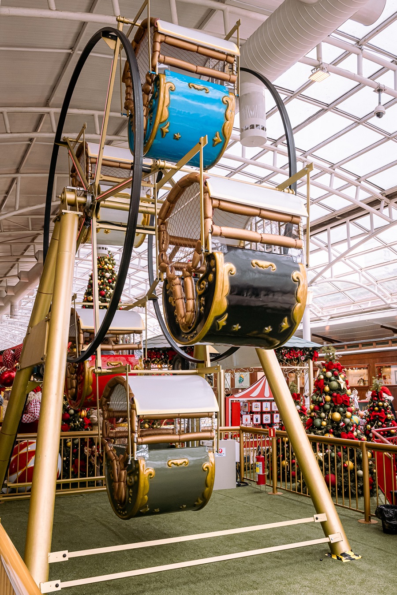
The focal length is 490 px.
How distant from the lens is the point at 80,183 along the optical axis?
16.0 feet

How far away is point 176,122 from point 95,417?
16.9 ft

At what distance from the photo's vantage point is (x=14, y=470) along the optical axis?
6.31 metres

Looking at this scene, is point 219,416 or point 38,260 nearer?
point 219,416

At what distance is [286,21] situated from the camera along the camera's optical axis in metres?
6.20

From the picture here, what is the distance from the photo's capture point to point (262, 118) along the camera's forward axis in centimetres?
812

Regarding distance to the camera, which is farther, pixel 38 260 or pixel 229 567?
pixel 38 260

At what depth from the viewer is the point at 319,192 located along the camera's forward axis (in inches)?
660

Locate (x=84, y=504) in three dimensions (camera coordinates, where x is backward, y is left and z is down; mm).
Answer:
(-5922, 1386, 2508)

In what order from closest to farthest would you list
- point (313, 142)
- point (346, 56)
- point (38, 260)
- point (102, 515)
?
point (102, 515) < point (346, 56) < point (313, 142) < point (38, 260)

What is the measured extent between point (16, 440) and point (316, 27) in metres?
6.44

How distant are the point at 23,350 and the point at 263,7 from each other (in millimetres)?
6811

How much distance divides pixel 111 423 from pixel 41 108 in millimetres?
7608

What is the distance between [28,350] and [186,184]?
213cm

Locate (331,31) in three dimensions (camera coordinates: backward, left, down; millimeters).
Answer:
(-6207, -1694, -3385)

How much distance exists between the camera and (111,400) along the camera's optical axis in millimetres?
4305

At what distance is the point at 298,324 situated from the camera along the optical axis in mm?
3191

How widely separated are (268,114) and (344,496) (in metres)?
8.93

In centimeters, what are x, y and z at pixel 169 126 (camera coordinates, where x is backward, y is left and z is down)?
(-356, 21, -124)

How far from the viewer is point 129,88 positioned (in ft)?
12.7

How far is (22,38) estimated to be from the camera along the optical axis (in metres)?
7.97

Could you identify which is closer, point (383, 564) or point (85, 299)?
point (383, 564)

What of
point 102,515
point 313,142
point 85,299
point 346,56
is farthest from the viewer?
point 313,142
